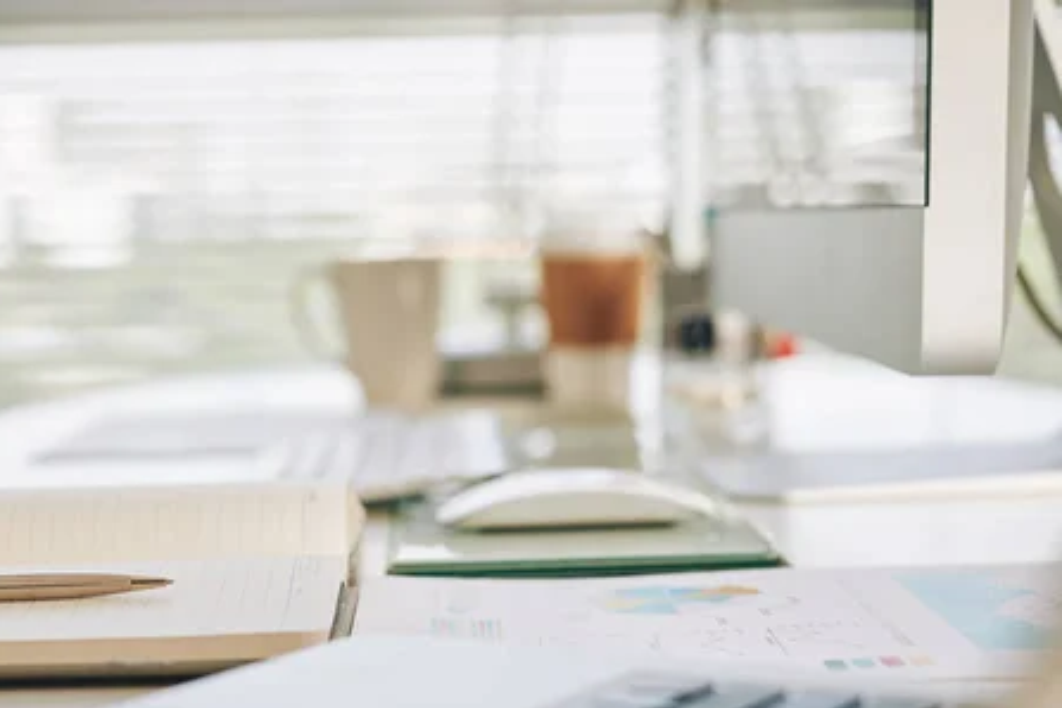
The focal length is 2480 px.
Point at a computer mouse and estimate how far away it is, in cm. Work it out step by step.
Pixel: (571, 500)
Opposite edges: (435, 509), (711, 500)
Apparent size = sqrt((711 - 435)**2 + (509 - 500)**2) = 276 px
Real size ~ 10.6 cm
Depth = focal length * real size / apparent size = 2480 * 10.6 / 276 = 95.2 cm
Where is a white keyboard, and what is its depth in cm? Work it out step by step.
Pixel: (397, 452)
Opposite edges: (279, 459), (504, 447)
Apparent size = sqrt((504 - 279)**2 + (459 - 447)**2) = 225 px
Real size ~ 10.7 cm
Depth = focal length * real size / apparent size = 2480 * 10.7 / 225 = 117.9 cm
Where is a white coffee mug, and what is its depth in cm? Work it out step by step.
Pixel: (378, 326)
Opposite edges: (333, 262), (433, 400)
Apparent size = sqrt((433 - 333)**2 + (400 - 262)**2) = 170 px
Real size ~ 9.7 cm
Depth = focal length * real size / apparent size = 2480 * 9.7 / 170 = 141.5 cm
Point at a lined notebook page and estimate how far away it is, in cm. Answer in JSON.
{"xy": [15, 528], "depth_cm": 90.5}
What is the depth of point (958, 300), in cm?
84.4
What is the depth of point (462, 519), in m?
0.964
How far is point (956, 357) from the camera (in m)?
0.844
